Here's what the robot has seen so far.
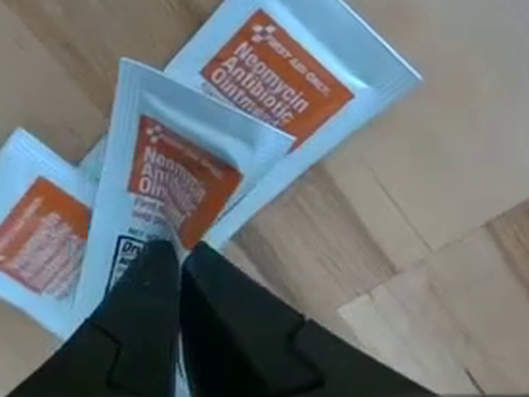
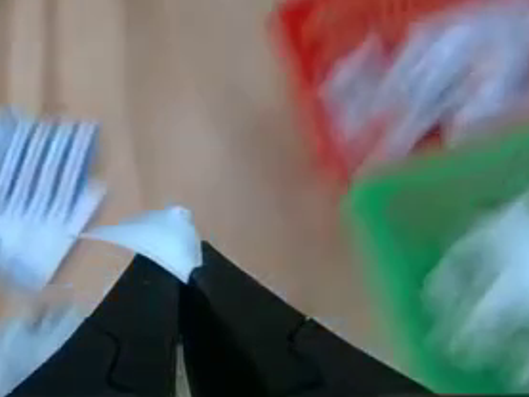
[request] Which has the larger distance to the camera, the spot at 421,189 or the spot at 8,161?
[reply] the spot at 8,161
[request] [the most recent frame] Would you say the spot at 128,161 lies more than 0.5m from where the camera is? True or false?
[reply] false
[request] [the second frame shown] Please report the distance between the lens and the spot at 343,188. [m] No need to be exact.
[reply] roughly 0.34m
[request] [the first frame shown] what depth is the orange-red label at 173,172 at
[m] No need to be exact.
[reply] roughly 0.11m
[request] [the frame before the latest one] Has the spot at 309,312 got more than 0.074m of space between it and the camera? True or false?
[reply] true
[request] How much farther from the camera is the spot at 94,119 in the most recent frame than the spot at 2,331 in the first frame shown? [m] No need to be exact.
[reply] 0.27m
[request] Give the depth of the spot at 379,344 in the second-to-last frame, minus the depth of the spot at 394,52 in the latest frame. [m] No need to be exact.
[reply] -0.21m
